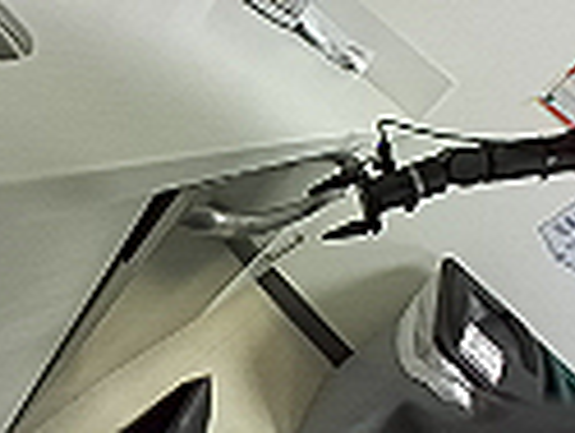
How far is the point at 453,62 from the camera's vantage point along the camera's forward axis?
1.265 meters

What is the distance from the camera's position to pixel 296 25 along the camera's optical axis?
107.2 centimetres

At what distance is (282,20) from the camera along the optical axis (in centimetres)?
102.5

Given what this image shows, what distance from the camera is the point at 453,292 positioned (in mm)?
1043

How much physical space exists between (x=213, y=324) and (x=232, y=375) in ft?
0.617

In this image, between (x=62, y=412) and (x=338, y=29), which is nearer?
(x=62, y=412)

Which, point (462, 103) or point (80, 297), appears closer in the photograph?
point (80, 297)

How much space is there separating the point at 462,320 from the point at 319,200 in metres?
0.487

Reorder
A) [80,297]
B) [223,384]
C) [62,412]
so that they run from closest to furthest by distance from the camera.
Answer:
[80,297] → [62,412] → [223,384]

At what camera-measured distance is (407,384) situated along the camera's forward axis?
3.048 feet

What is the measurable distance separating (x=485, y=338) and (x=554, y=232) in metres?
0.529

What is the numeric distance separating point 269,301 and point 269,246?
637mm

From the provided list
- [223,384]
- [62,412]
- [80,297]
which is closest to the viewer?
[80,297]

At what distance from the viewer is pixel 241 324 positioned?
59.81 inches

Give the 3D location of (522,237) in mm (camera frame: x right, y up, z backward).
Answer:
(713, -63, -1299)

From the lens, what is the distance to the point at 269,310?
1.664 meters

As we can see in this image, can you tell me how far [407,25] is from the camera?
1288 mm

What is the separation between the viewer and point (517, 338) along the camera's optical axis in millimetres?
1139

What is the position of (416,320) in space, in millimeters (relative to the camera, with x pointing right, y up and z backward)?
(322, -260, -1061)

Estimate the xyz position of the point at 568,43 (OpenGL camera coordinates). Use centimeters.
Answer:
(75.3, 46.5, -115.2)

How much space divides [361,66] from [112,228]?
1113 millimetres

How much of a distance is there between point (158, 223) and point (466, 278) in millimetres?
933

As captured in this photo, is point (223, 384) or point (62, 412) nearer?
point (62, 412)
